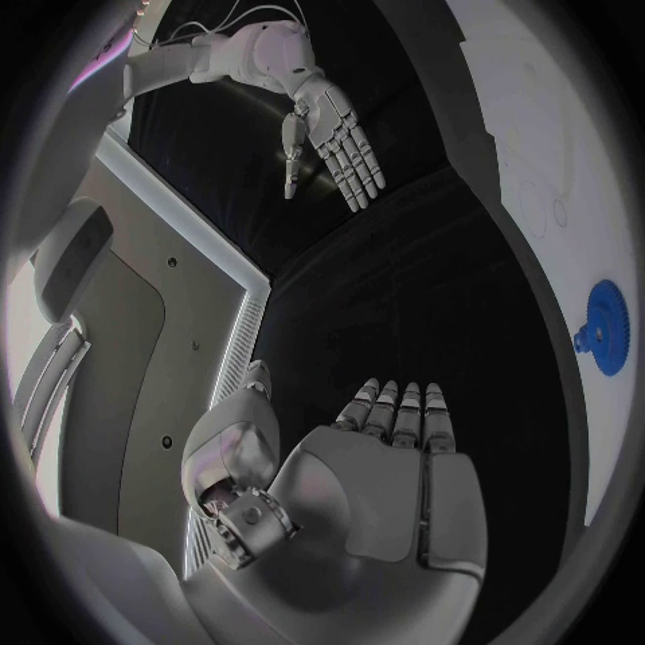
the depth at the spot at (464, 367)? 37.0 cm
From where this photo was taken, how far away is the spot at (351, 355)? 62.2 cm
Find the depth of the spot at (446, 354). 41.5 cm
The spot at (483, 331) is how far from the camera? 35.6 cm
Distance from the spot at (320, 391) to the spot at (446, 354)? 43.0 cm
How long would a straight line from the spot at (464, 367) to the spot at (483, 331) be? 9.0 cm
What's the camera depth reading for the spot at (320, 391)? 64.7 cm
